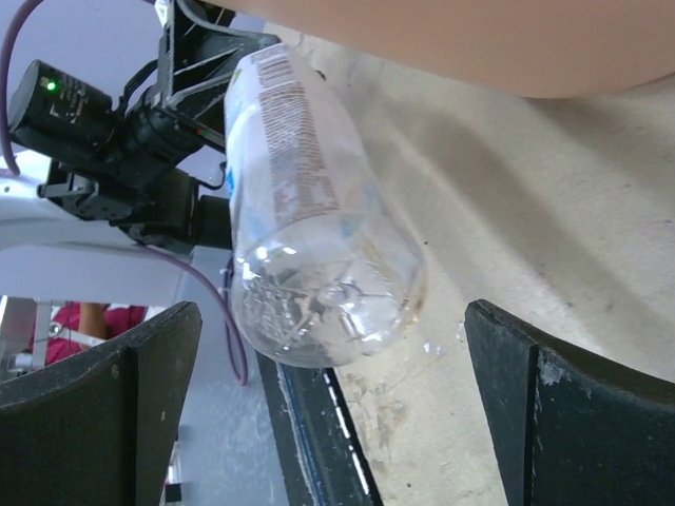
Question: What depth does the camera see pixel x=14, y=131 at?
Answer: The depth is 33.9 centimeters.

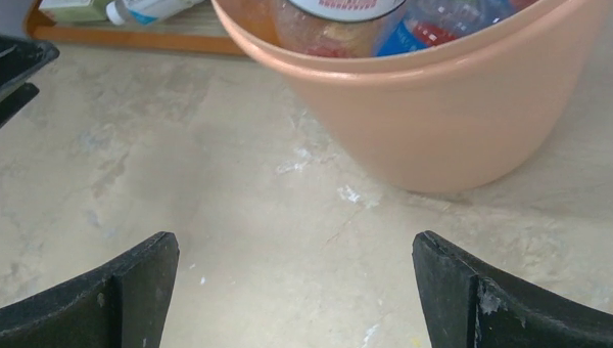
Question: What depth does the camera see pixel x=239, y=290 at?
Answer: The depth is 45.0 centimeters.

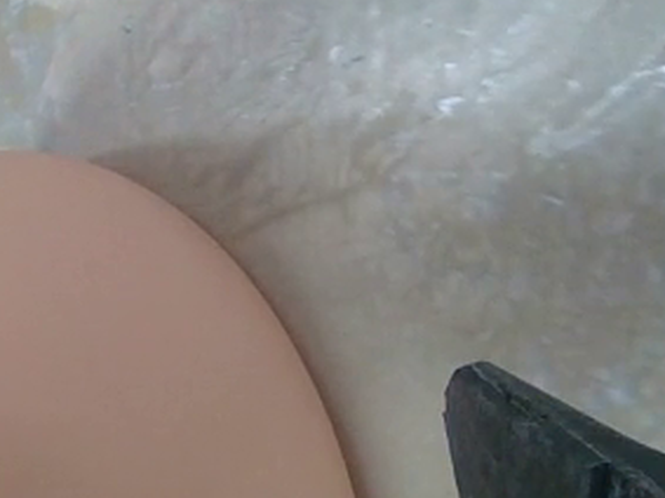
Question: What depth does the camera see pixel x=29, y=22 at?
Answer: The depth is 29.2 centimeters.

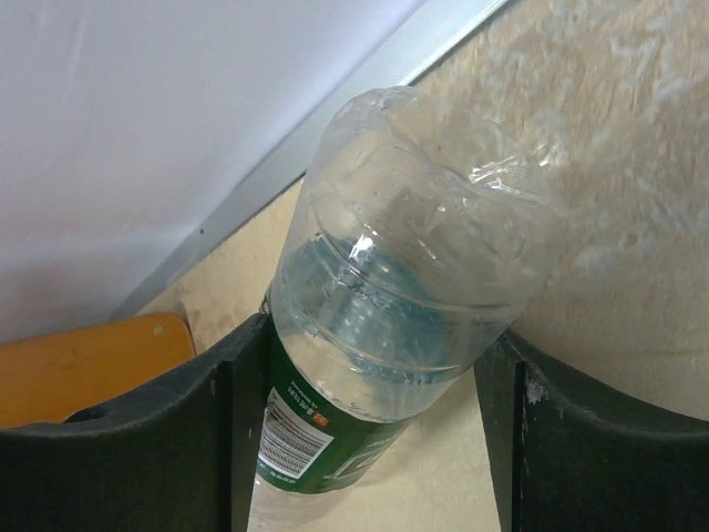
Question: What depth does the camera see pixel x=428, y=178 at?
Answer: The depth is 12.1 centimeters.

